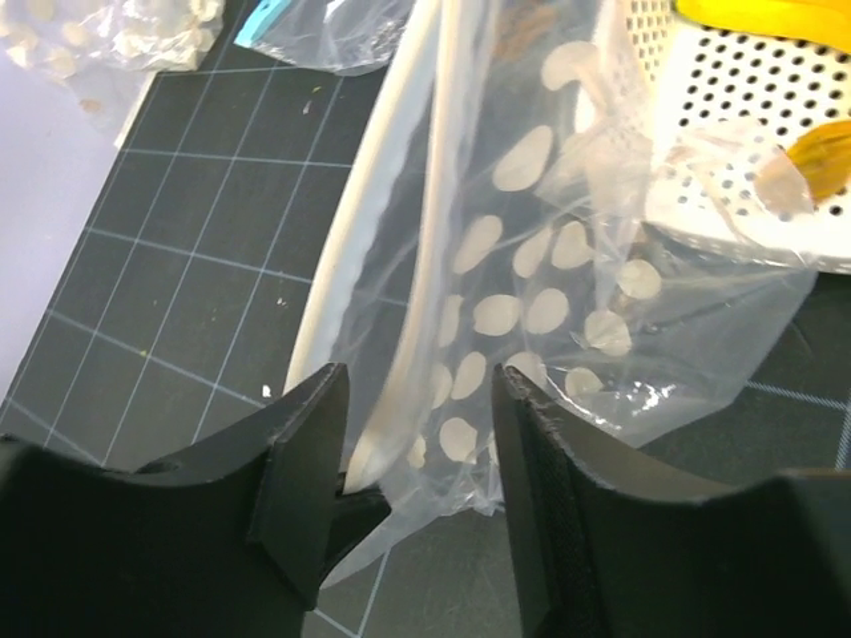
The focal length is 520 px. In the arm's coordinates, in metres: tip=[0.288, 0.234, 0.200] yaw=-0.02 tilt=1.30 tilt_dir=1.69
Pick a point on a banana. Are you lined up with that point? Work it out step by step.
Banana: at (817, 20)
Spot straight below the gripper: (568, 456)
Error right in the picture ≈ 0.165 m
Error up in the picture ≈ 0.216 m
Picture right, in the arm's axes = (cos(yaw), sin(yaw)) = (cos(-0.02), sin(-0.02)) = (1.000, -0.020)
Picture up, in the arm's axes = (-sin(yaw), cos(yaw)) = (0.020, 1.000)
Move = error right · picture right + error up · picture up = 0.165 · (1.000, -0.020) + 0.216 · (0.020, 1.000) = (0.169, 0.213) m
Goal = tip + move = (0.288, 0.234) + (0.169, 0.213) = (0.457, 0.447) m
Distance to move = √(0.169² + 0.213²) = 0.272 m
Lined up (within 0.02 m)? 0.272 ≥ 0.02, so no
